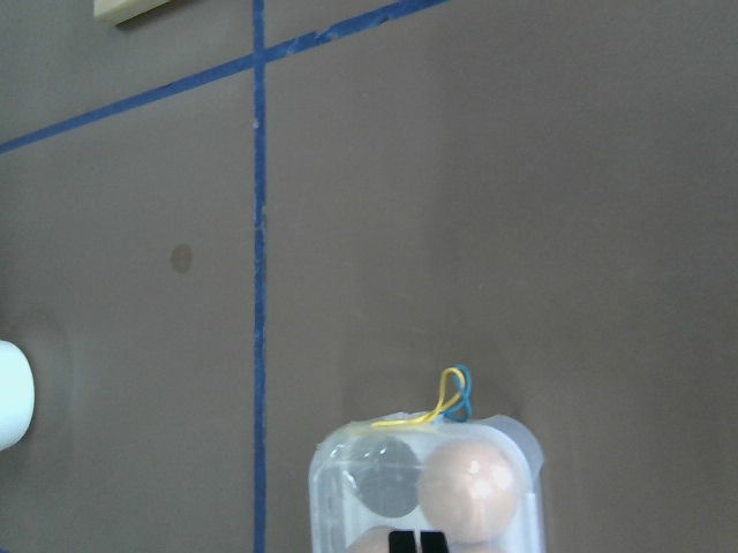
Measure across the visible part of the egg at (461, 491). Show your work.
True size ≈ 4.3 cm
Edges: (419, 491), (518, 491)
Size in pixels = 518 - 419 = 99 px
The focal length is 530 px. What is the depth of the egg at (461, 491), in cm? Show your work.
Depth = focal length * true size / size in pixels = 530 * 4.3 / 99 = 23.0 cm
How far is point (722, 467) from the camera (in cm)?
22.2
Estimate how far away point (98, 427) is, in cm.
43.9
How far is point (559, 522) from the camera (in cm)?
25.3
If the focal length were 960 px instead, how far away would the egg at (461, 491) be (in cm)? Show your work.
Depth = focal length * true size / size in pixels = 960 * 4.3 / 99 = 41.7 cm
